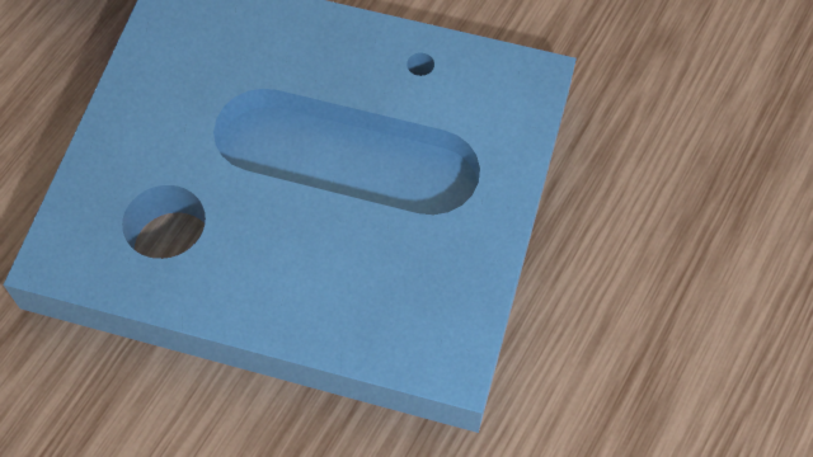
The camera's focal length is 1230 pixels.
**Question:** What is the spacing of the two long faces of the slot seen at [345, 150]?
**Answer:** 4.1 cm

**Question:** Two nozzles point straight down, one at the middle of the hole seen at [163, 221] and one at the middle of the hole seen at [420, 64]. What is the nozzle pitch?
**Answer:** 13.0 cm

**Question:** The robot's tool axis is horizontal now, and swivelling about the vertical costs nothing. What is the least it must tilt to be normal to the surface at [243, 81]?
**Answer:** 90 deg

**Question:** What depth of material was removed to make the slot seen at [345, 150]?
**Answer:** 1.5 cm

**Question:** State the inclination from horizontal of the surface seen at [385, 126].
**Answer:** 89 deg

